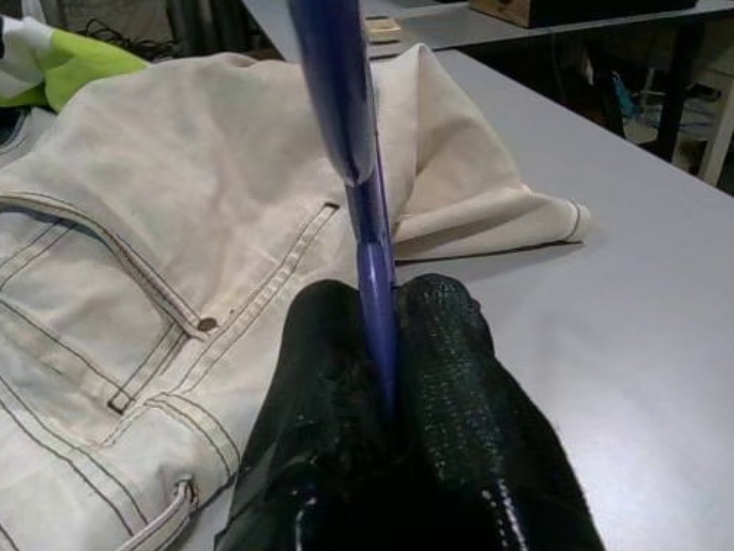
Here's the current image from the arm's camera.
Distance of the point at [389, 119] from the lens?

Approximately 30.7 cm.

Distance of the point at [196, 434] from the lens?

Its depth is about 20.5 cm.

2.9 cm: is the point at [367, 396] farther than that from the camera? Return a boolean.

true

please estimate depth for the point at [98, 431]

The camera is 22.2 cm from the point at [98, 431].

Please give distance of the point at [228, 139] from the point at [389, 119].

About 8.5 cm, straight-line.

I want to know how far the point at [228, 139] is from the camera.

Depth: 30.8 cm.

